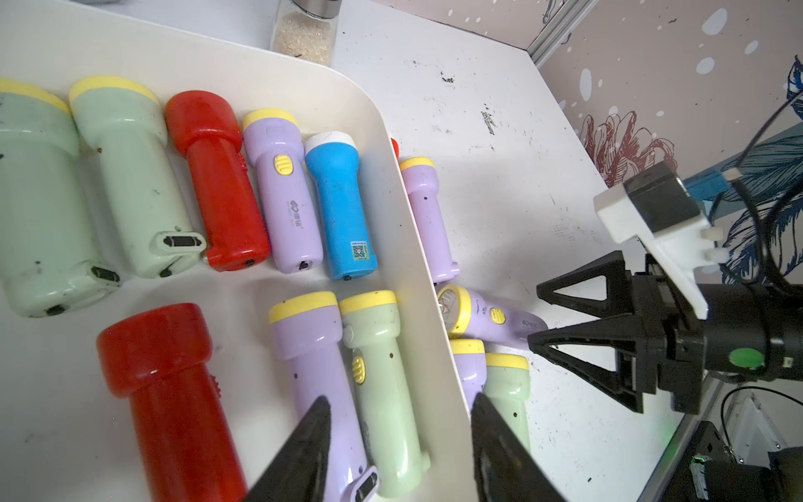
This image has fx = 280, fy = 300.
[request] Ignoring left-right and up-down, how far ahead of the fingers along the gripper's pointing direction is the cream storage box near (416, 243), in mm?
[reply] 119 mm
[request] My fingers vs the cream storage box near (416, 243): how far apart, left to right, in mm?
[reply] 12 mm to the right
